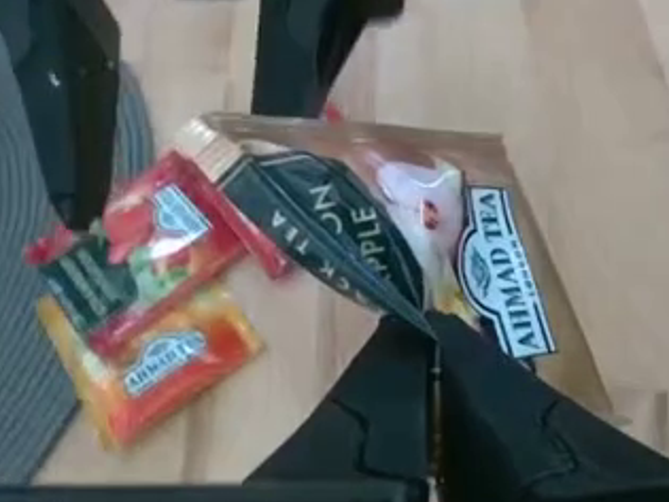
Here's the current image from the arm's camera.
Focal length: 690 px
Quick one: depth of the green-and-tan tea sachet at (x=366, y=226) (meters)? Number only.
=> 0.11
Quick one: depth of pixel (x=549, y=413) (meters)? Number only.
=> 0.07
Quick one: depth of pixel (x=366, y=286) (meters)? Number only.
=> 0.10
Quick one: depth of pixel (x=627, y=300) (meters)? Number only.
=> 0.22
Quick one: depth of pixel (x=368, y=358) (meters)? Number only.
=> 0.09
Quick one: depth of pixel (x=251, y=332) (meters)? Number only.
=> 0.26
